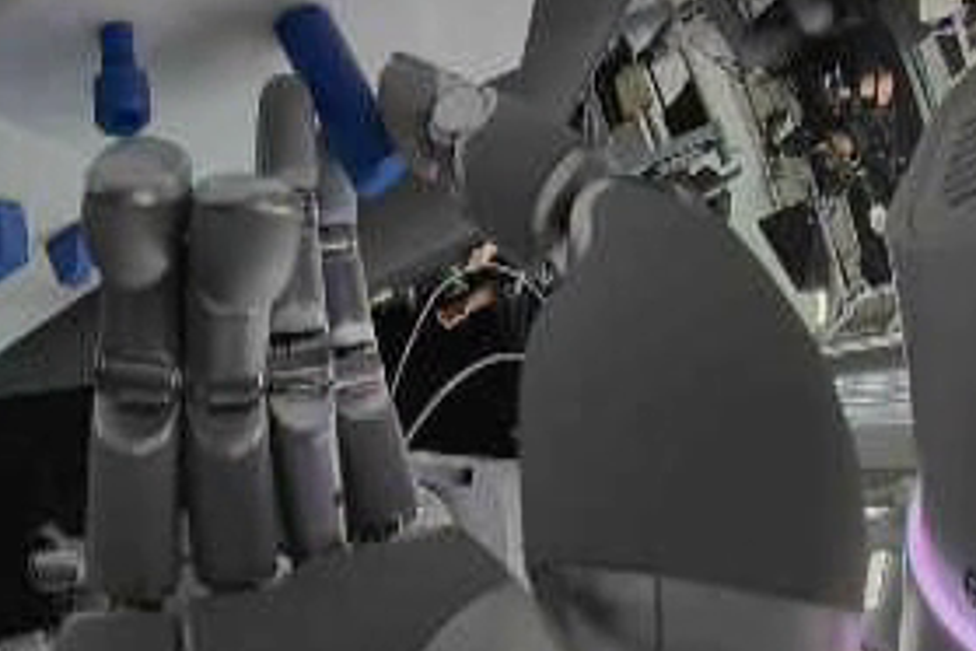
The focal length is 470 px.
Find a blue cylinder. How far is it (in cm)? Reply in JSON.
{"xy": [351, 120], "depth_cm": 11.3}
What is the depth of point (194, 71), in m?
0.12
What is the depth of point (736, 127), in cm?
292.7
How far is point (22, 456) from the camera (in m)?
0.62
